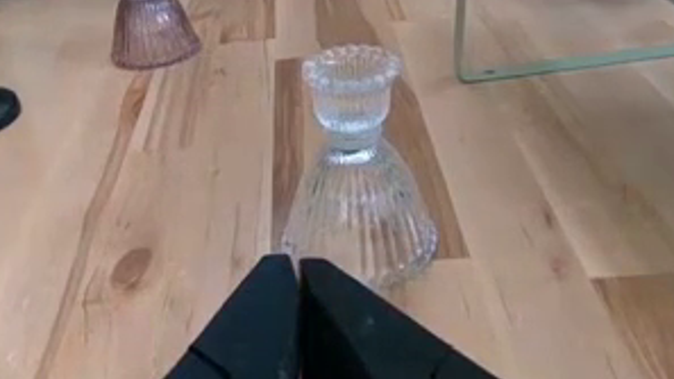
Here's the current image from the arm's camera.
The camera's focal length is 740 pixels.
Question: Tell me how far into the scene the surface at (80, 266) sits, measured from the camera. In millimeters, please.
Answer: 350 millimeters

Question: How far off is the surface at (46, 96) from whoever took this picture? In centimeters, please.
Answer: 51.2 centimeters

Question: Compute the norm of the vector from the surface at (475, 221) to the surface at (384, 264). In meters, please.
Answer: 0.056 meters

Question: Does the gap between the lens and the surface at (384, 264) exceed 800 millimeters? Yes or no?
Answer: no

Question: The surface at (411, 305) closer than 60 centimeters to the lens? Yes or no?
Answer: yes

